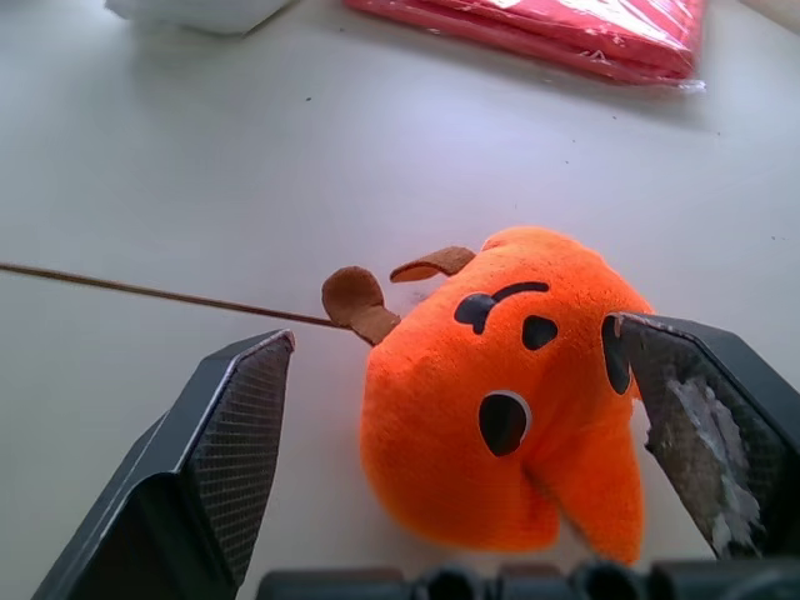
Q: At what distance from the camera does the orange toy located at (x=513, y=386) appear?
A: ~112 millimeters
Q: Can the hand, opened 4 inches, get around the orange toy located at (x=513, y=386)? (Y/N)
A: Y
